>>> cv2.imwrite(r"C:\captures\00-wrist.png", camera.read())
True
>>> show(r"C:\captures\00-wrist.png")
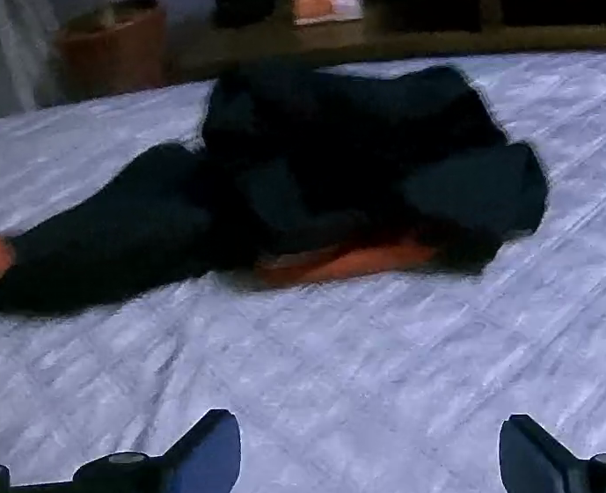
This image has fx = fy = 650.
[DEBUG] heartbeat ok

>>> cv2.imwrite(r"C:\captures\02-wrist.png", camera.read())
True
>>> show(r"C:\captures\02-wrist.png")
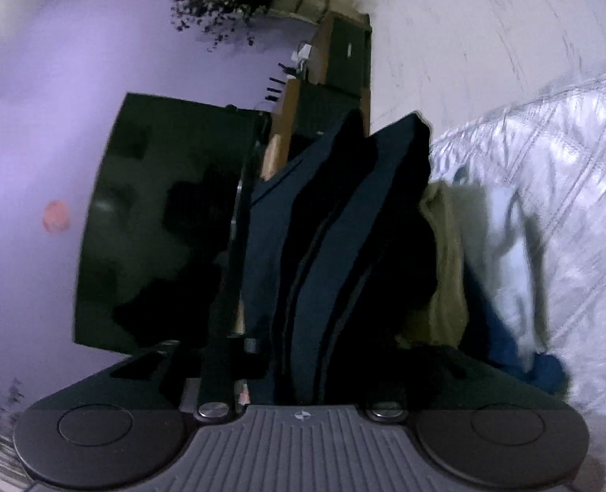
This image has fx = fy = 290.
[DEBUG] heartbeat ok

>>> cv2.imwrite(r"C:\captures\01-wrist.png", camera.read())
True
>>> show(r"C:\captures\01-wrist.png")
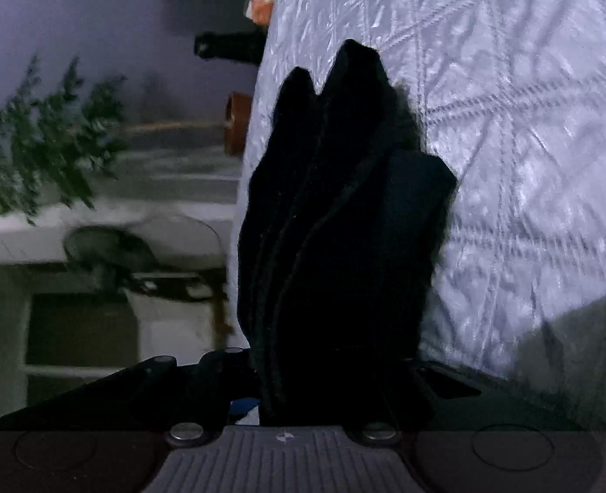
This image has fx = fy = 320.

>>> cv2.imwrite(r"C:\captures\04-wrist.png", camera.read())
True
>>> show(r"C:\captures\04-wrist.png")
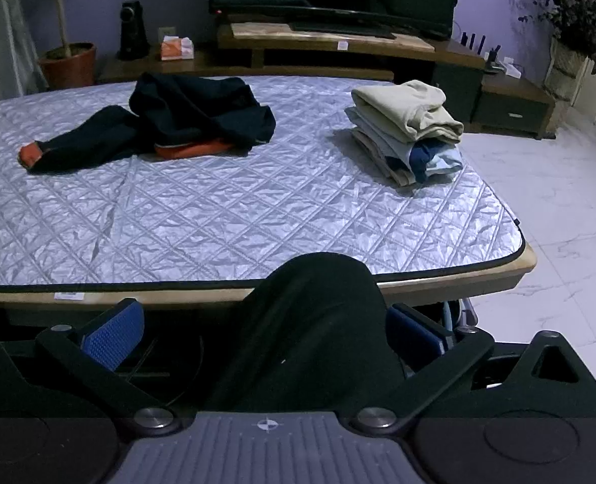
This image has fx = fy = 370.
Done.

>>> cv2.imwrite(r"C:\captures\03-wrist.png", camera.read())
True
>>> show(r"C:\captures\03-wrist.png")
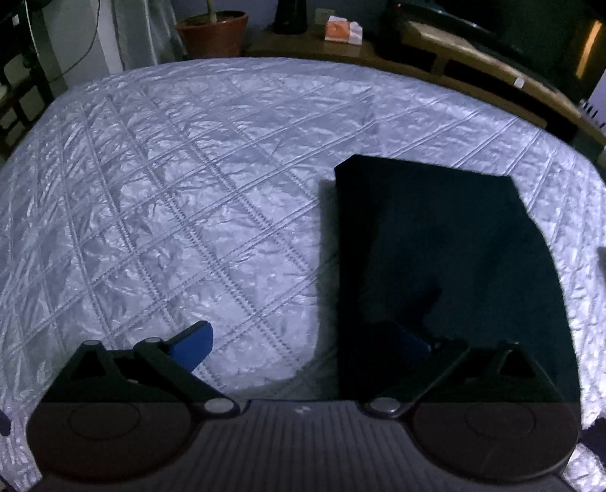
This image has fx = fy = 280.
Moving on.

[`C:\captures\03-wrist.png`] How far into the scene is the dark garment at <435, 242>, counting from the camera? 194 millimetres
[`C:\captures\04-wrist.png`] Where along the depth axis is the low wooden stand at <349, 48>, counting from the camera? 1331 millimetres
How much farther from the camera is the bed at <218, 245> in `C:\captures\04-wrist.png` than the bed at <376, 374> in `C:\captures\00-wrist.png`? 97 millimetres
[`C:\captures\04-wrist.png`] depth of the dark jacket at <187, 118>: 617 millimetres
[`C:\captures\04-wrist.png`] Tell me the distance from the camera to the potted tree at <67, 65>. 1112 millimetres
